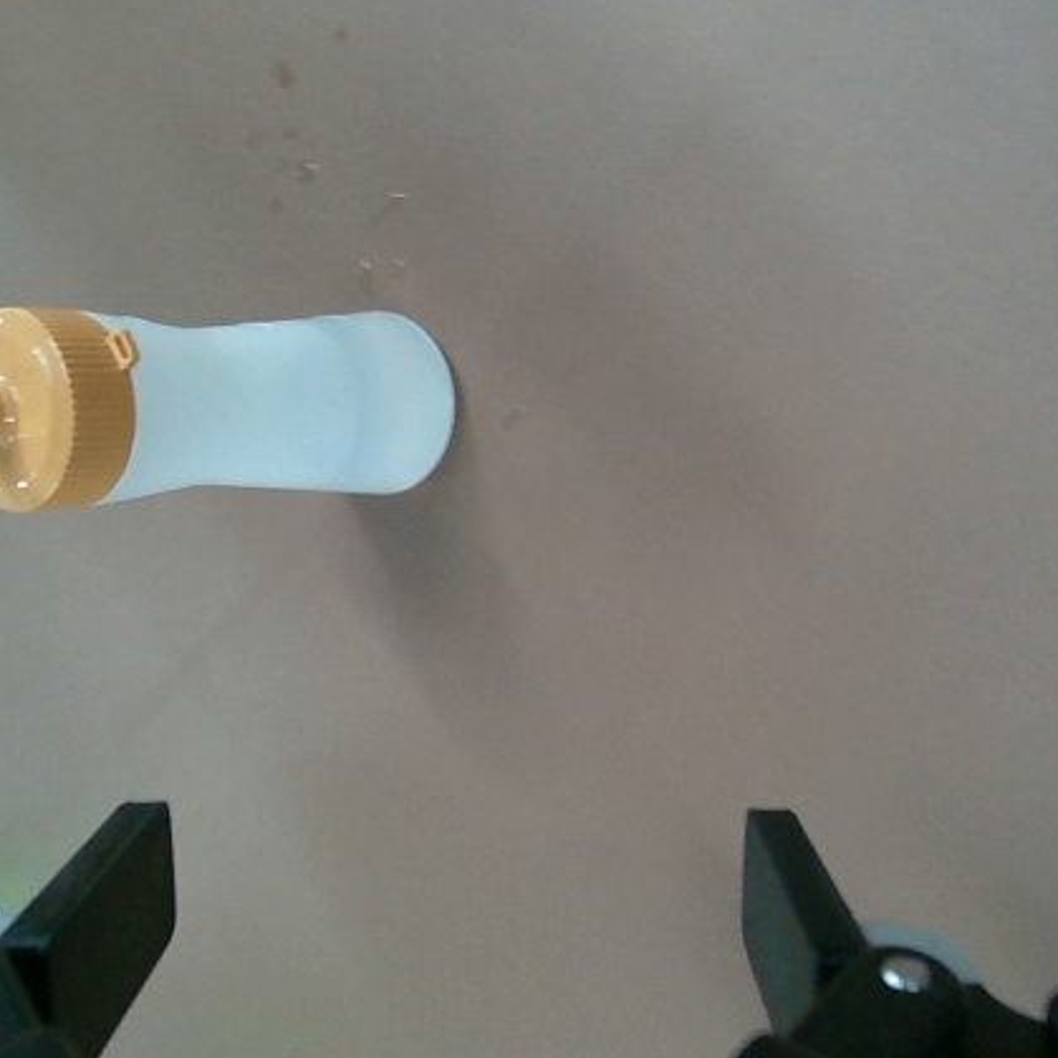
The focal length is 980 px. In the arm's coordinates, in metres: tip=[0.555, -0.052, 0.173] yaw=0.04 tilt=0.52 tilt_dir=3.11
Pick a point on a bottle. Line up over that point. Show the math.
Bottle: at (74, 407)
Spot straight below the gripper: (765, 618)
Gap right in the image ≈ -0.126 m
Gap up in the image ≈ 0.072 m
Image right, in the arm's axes = (cos(yaw), sin(yaw)) = (cos(0.04), sin(0.04)) = (0.999, 0.040)
Image up, in the arm's axes = (-sin(yaw), cos(yaw)) = (-0.040, 0.999)
Move = gap right × image right + gap up × image up = -0.126 × (0.999, 0.040) + 0.072 × (-0.040, 0.999) = (-0.129, 0.067) m
Target = tip + move = (0.555, -0.052) + (-0.129, 0.067) = (0.426, 0.015) m
Distance to move = √((-0.129)² + 0.067²) = 0.145 m
Lined up before moving (within 0.02 m)? 0.145 ≥ 0.02, so no
